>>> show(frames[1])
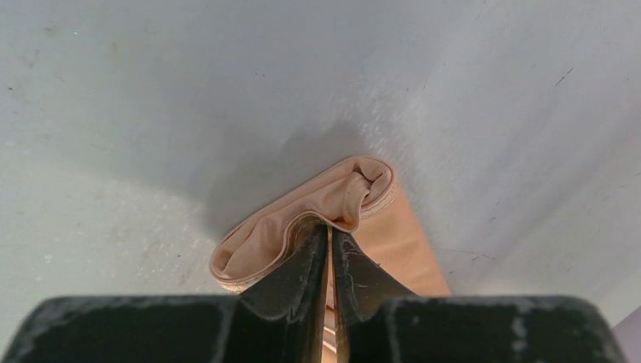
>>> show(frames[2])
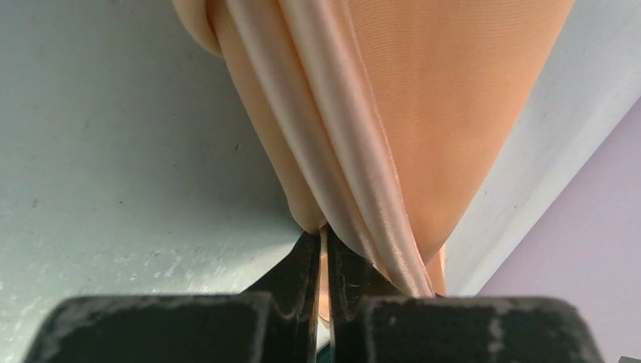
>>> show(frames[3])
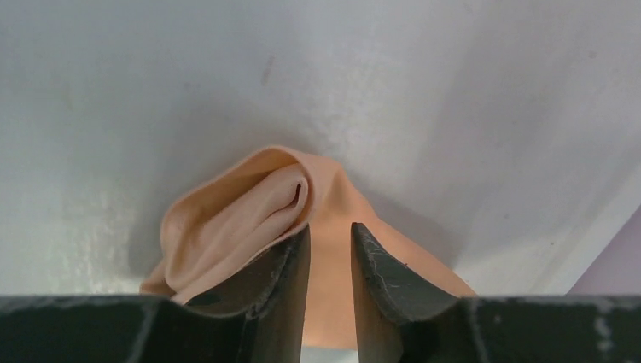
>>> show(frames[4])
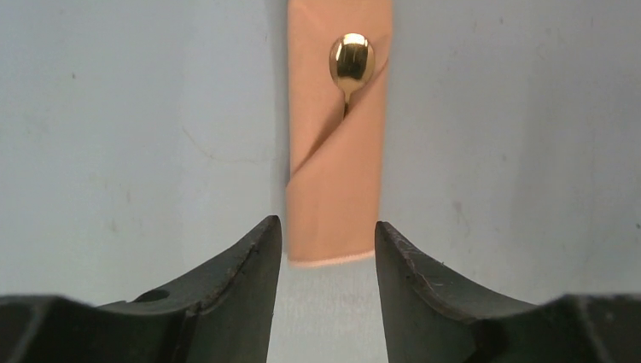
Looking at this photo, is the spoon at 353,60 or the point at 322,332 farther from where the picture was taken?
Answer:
The point at 322,332
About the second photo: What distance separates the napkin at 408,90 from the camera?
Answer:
115 mm
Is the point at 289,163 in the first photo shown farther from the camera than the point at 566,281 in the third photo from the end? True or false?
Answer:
False
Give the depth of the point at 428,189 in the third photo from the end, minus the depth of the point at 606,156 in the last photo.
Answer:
-256 mm
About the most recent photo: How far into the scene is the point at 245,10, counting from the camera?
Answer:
317 mm
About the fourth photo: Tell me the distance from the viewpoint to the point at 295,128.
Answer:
323 mm
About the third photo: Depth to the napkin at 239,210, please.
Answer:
131 mm
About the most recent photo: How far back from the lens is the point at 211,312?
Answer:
65 mm
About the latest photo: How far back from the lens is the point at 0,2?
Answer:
289 mm
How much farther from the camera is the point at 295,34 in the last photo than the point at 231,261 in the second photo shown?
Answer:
185 mm
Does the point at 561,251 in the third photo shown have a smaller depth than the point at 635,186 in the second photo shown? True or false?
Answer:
True
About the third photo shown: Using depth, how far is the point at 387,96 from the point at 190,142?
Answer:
81 mm
